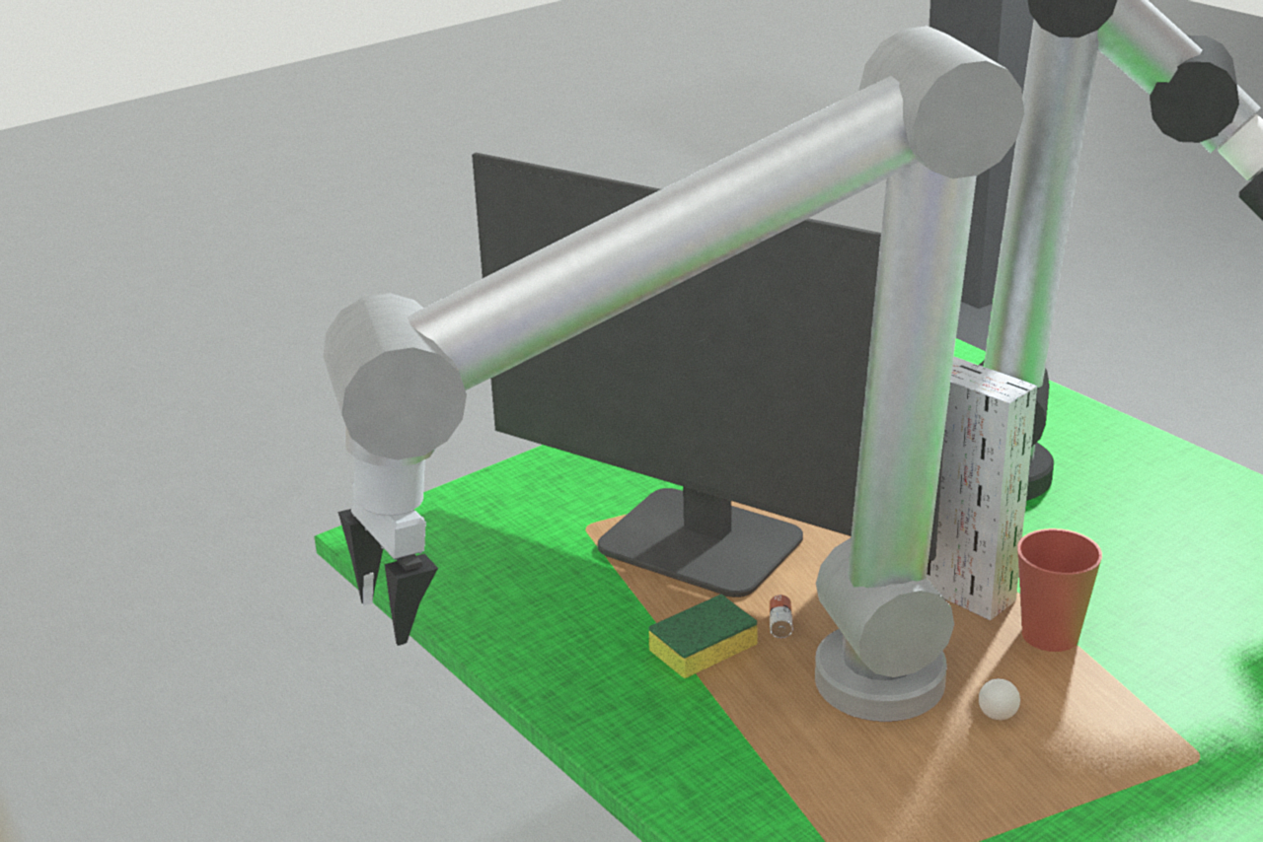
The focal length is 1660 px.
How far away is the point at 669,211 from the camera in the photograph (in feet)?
4.767

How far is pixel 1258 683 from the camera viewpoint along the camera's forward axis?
180.0 cm

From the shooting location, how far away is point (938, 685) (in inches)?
69.76

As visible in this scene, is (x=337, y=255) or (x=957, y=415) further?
(x=337, y=255)

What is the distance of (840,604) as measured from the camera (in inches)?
68.94

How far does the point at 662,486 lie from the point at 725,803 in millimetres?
614

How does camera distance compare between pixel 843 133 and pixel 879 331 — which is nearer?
pixel 843 133

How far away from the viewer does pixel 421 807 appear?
8.606 feet

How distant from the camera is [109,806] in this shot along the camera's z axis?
2651 mm

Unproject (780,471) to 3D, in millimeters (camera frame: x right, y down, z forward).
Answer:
(175, 60, 1950)

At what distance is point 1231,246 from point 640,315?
2942mm

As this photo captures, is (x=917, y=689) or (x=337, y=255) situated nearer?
(x=917, y=689)

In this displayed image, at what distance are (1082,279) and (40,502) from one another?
2579 mm

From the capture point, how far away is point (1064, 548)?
6.150ft

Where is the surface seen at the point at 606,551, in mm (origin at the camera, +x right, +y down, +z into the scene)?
(-31, 161, 2052)

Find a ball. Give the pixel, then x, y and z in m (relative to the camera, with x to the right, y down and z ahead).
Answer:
(999, 699), at (0.384, 0.291, 1.736)

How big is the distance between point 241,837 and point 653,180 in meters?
2.851

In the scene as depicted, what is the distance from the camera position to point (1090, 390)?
147.57 inches

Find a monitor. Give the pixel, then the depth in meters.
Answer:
(700, 382), 1.958 meters
